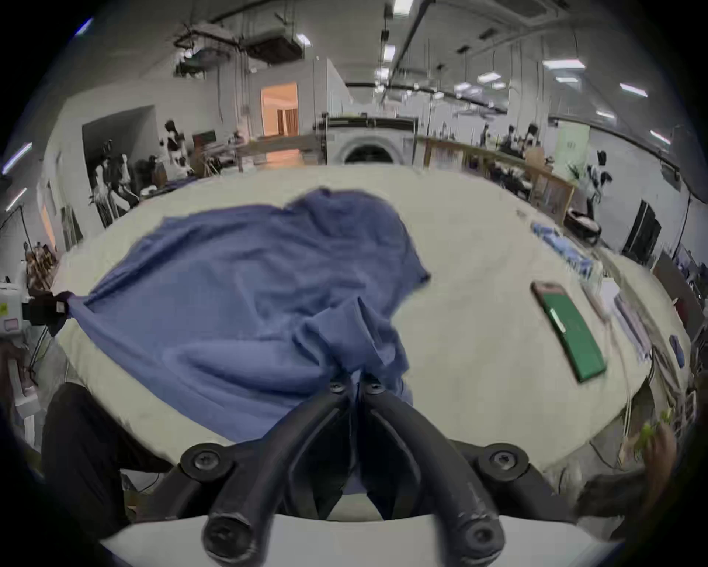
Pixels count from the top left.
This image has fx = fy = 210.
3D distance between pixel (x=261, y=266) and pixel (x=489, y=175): 231 in
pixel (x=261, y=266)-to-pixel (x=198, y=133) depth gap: 126 in
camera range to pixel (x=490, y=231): 15 in
